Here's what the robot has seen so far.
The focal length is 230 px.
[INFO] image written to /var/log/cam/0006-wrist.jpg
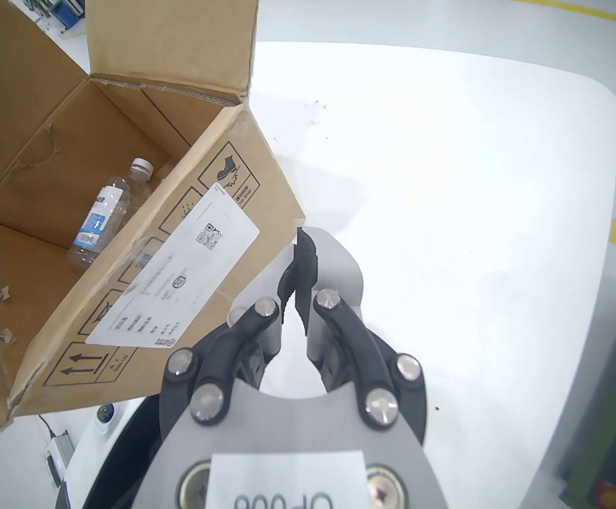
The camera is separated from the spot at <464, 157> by 0.255m.
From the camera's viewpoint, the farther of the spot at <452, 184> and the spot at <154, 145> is the spot at <154, 145>.
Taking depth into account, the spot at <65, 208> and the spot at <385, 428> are 0.397m apart.
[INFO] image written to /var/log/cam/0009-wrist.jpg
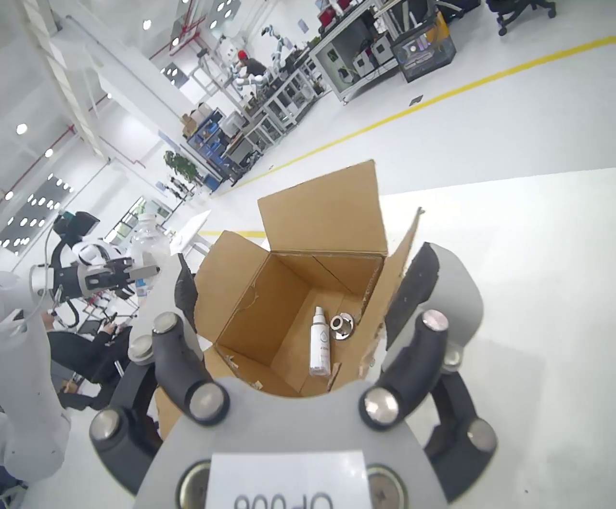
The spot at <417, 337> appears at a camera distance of 0.071m.
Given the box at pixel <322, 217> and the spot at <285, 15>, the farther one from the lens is the spot at <285, 15>.
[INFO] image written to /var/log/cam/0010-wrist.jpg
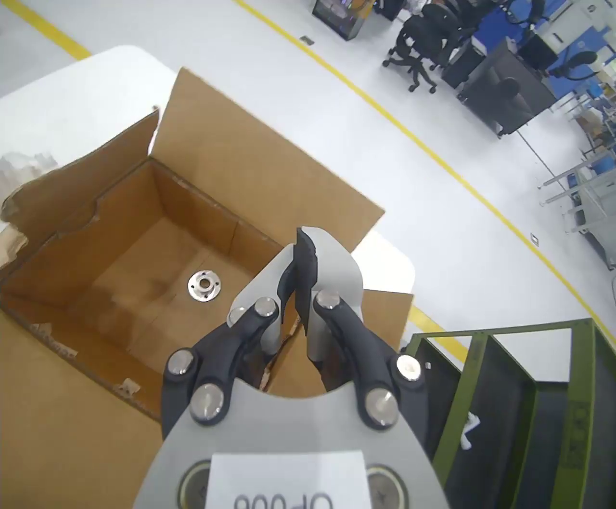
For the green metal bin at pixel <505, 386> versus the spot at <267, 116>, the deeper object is the spot at <267, 116>.
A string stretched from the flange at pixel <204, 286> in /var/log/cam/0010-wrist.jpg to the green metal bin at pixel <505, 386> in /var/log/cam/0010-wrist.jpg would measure 1.116m.
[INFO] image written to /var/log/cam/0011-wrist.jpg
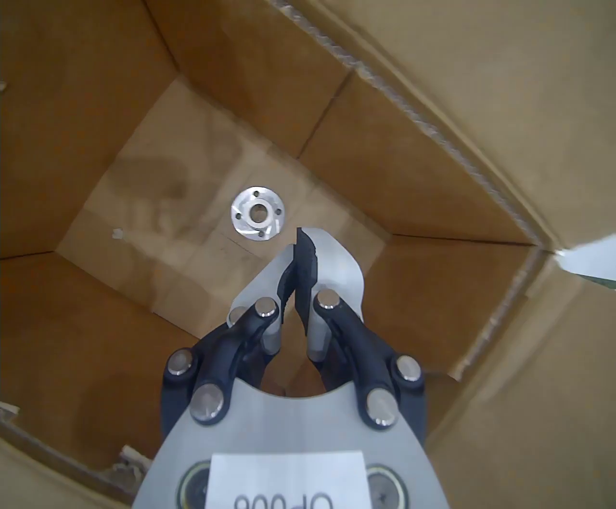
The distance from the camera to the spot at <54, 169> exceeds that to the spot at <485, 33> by 0.088m.
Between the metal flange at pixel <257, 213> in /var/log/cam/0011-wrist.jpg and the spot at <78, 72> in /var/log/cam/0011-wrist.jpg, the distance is 0.164m.
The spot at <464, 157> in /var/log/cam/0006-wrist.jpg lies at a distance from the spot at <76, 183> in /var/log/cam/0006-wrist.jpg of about 0.472m.
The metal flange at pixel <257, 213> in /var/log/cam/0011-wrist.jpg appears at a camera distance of 0.241m.
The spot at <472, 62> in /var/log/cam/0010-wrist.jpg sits 2.568m from the camera.
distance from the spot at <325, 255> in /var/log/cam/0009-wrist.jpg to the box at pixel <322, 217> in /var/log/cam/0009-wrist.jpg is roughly 0.065m
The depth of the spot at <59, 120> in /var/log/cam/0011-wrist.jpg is 0.142m.
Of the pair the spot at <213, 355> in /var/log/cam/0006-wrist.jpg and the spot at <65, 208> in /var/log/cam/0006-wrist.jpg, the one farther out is the spot at <65, 208> in /var/log/cam/0006-wrist.jpg.
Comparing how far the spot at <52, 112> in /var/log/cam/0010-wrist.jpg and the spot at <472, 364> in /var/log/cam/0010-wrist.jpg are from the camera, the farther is the spot at <472, 364> in /var/log/cam/0010-wrist.jpg.
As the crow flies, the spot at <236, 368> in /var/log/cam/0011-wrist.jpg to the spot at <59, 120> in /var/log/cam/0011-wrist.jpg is 0.200m.
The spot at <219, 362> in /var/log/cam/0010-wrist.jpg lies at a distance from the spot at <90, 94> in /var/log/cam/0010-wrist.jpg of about 0.724m.
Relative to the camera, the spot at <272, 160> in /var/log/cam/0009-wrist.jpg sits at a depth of 4.549m.
